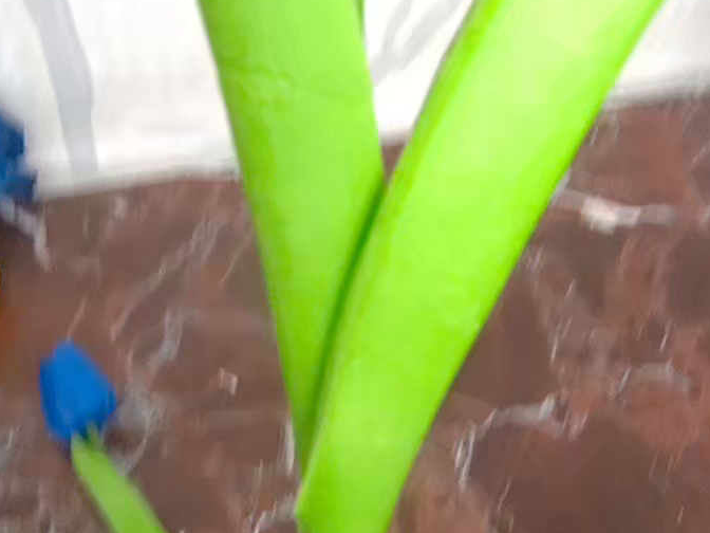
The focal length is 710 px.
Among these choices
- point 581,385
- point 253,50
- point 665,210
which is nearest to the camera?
point 253,50

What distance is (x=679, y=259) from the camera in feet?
1.591

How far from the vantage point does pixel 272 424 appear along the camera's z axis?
1.258ft

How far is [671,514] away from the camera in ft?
1.246

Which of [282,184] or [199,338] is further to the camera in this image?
[199,338]

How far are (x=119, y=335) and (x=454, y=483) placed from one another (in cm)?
19.8

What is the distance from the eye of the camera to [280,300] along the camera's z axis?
0.264 feet

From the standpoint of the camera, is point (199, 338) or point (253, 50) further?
point (199, 338)

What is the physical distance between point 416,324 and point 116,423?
0.332m

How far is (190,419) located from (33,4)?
0.248m

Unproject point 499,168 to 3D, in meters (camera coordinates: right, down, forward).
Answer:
(0.015, -0.010, 0.072)

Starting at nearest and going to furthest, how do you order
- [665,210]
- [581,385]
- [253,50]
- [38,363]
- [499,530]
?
[253,50], [499,530], [38,363], [581,385], [665,210]

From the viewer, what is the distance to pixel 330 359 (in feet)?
0.265

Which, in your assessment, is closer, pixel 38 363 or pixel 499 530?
pixel 499 530

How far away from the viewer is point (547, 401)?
41.1 cm

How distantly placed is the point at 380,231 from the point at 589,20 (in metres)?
0.029

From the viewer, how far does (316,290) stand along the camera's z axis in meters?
0.079

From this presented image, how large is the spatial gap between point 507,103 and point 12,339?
15.27 inches

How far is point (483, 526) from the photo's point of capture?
36.5 cm

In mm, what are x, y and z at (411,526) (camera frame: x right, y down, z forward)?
(27, 117, 361)

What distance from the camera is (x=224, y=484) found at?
36.3cm

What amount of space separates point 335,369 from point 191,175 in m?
0.425

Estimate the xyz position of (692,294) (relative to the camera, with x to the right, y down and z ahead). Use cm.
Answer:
(21.9, 1.5, 46.9)
